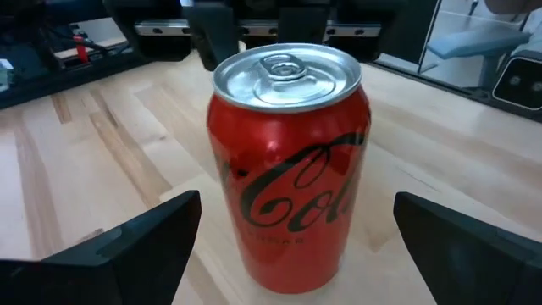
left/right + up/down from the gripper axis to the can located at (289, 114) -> 0.5 centimetres to the left and 3.7 centimetres up.
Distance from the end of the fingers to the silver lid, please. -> Roughly 4.9 centimetres.
